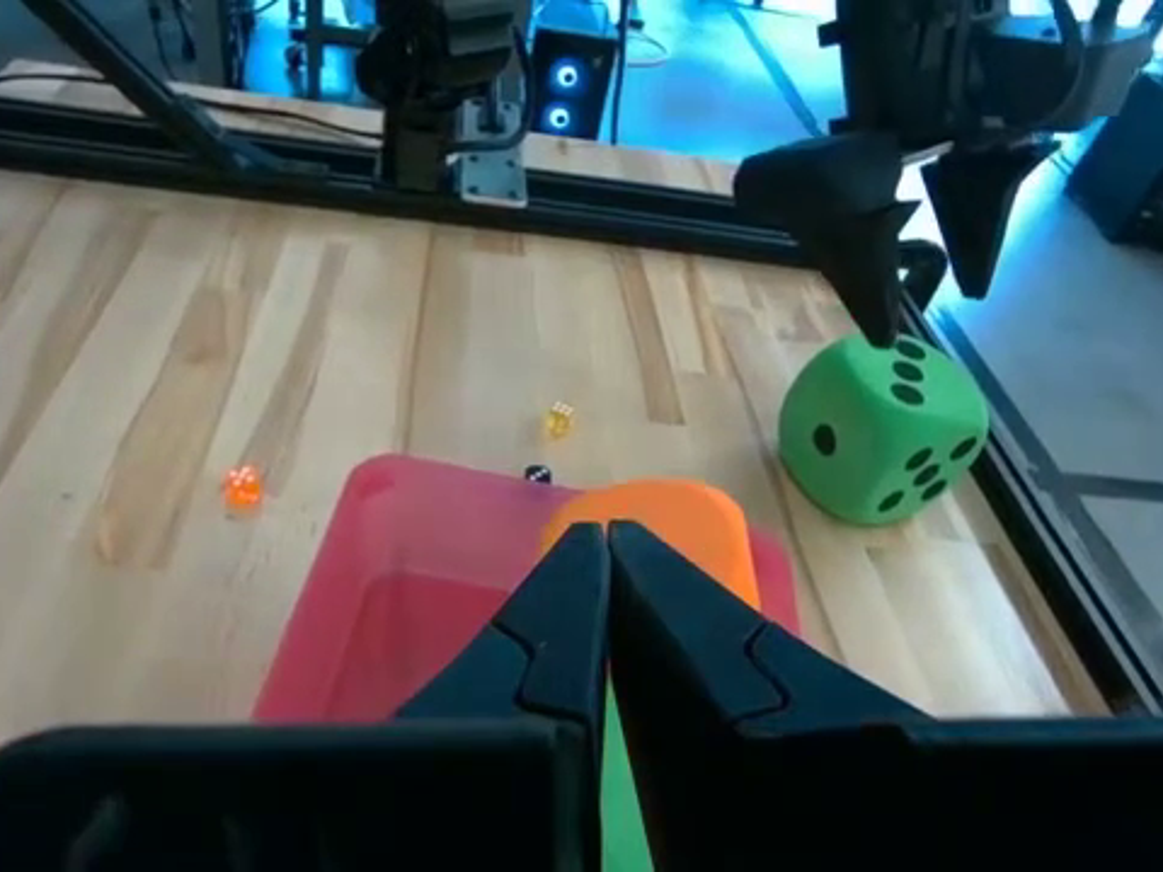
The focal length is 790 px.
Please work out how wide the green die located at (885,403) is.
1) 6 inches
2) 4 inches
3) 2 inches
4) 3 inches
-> 2
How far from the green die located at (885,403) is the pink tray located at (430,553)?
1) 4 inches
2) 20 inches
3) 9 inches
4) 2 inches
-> 3
